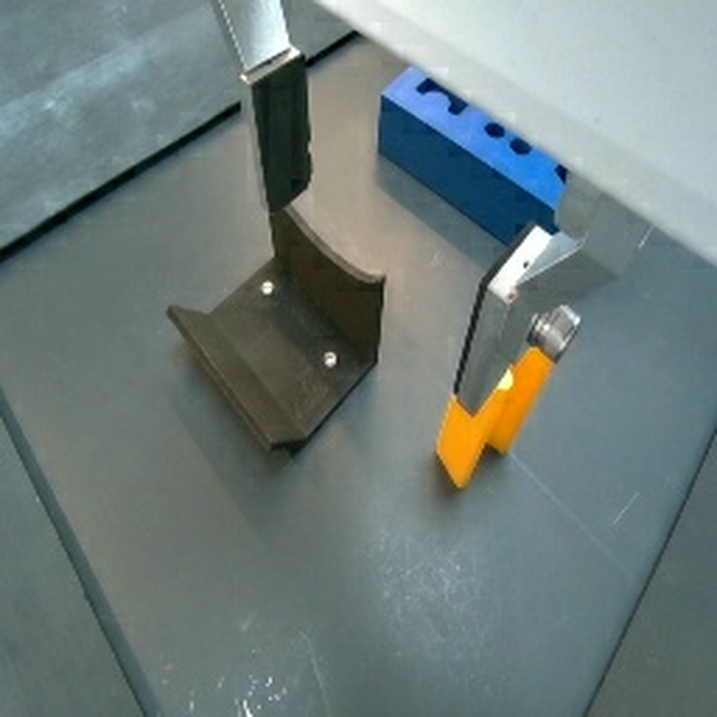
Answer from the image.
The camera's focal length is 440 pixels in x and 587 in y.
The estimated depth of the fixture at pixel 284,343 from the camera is 34.4cm.
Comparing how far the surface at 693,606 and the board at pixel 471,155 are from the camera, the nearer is the surface at 693,606.
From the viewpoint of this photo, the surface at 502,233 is 39.9cm away.
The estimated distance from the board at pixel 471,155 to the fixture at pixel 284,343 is 20.6cm.
